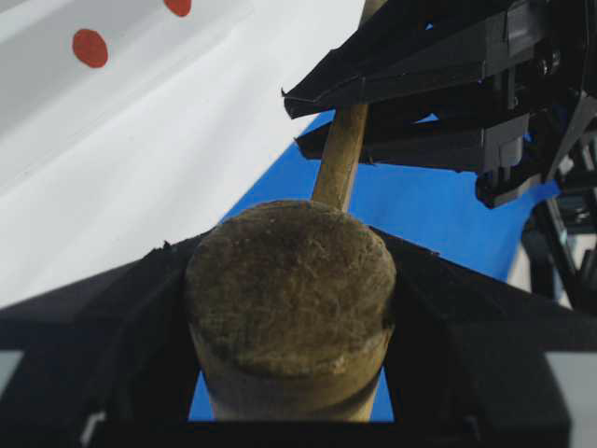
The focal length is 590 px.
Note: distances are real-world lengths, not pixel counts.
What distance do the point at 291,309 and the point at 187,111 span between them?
0.828 feet

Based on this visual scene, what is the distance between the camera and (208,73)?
0.35 m

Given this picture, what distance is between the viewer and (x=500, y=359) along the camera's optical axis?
0.288ft

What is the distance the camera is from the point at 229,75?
0.36 metres

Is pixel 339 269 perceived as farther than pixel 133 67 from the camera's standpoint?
No

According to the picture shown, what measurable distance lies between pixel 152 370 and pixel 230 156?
0.26m

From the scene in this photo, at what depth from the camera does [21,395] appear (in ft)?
0.30

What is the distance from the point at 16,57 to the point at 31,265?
91mm

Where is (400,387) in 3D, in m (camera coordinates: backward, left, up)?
(-0.121, -0.023, -0.034)

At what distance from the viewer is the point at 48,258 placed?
27.0 centimetres

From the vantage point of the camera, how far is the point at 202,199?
0.34 meters

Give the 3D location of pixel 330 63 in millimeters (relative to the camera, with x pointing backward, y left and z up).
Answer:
(-199, -14, 53)

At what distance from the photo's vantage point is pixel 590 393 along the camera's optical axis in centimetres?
8.3

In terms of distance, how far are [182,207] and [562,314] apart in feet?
0.84

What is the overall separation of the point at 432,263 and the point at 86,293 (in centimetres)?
6.9

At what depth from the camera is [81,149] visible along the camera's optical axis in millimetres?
287

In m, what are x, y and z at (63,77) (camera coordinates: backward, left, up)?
(-0.269, 0.102, 0.065)

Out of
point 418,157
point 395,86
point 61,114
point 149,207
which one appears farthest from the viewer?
point 149,207

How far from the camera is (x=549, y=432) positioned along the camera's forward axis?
3.21 inches

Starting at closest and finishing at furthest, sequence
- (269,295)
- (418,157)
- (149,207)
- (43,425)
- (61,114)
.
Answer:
(43,425), (269,295), (418,157), (61,114), (149,207)

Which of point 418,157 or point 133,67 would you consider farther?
point 133,67

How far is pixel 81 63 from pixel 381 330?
0.23m
